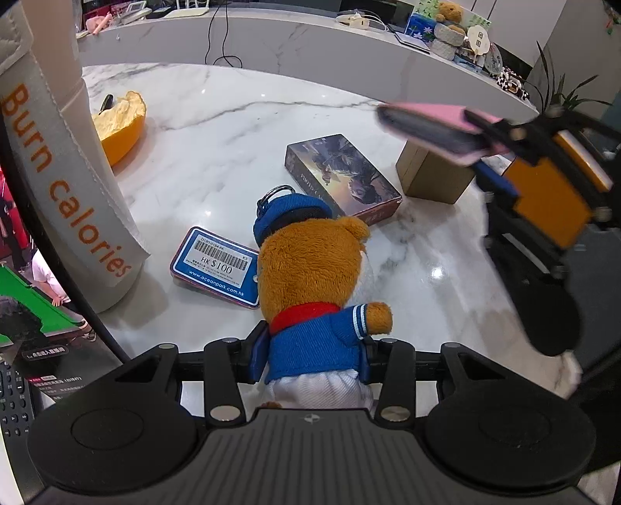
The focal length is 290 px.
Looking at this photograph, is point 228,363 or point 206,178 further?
point 206,178

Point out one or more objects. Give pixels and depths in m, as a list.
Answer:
- picture box [342,175]: 0.217 m
- bear [314,280]: 0.120 m
- marble table [217,155]: 0.242 m

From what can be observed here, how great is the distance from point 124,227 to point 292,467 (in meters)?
0.098

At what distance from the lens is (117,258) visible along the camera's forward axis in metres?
0.099

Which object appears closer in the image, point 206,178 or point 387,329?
point 387,329

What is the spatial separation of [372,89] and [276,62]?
44.6 centimetres

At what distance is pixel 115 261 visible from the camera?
0.325 feet

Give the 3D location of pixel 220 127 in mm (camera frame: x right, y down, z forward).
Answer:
(-91, -135, 265)

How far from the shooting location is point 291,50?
1001 millimetres

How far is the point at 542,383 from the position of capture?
0.576ft

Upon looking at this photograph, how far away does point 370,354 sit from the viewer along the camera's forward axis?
0.102 metres

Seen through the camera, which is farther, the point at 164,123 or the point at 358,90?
the point at 358,90

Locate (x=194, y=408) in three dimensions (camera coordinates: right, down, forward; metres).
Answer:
(-0.064, 0.084, 0.137)

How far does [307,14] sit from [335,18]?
13.3 centimetres

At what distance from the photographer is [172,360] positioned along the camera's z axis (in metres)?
0.082

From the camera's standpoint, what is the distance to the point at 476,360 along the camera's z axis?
0.078 meters

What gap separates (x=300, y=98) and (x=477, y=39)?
1.339m

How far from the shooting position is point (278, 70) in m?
1.087
